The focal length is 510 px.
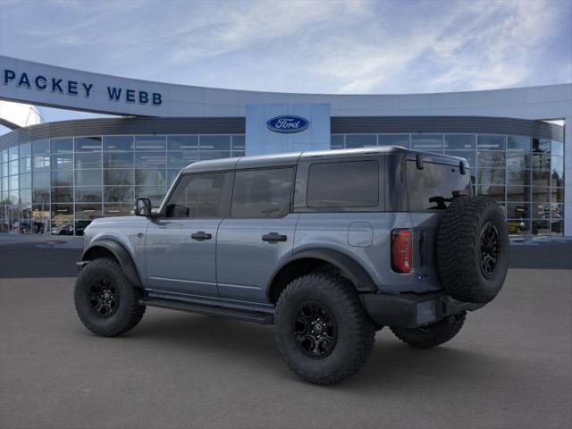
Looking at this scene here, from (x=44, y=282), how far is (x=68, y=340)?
207 inches

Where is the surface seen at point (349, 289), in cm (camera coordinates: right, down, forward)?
(53, 62, 426)

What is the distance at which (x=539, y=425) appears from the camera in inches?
138

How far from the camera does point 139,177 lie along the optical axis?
2667cm

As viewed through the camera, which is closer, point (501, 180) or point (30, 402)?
point (30, 402)

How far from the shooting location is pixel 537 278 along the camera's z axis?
36.7 feet

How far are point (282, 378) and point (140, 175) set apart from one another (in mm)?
23607

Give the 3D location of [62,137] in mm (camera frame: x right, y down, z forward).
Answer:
(-11989, -4140, 27516)

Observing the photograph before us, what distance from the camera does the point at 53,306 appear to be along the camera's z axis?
26.0ft

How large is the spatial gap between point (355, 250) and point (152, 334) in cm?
316

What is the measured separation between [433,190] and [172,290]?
291cm

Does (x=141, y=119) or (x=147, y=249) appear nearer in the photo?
(x=147, y=249)

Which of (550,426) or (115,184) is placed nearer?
(550,426)

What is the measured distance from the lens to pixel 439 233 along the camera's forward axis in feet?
13.9

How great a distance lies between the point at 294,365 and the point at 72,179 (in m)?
25.8

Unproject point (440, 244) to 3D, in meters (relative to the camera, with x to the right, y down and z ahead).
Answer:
(1.26, 0.24, 4.20)

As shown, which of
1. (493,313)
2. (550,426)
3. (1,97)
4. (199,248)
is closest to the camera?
(550,426)

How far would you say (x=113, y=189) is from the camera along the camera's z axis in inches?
1056

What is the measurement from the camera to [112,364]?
4.90 meters

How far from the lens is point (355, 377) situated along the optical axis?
4.57 metres

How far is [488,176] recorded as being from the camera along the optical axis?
2694 cm

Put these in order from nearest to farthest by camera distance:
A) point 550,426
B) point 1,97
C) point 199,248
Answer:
point 550,426 → point 199,248 → point 1,97

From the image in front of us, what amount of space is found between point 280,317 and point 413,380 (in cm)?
129
